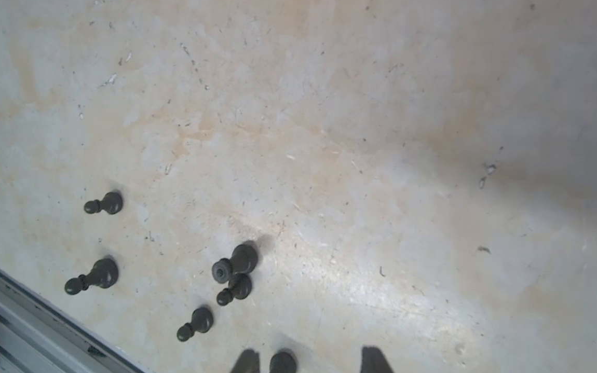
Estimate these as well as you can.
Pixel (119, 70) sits 248 mm from the camera.
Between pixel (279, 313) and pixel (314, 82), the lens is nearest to pixel (314, 82).
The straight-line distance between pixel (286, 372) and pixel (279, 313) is 30 mm.
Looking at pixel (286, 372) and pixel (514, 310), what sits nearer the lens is pixel (514, 310).
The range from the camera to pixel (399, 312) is 192 mm.
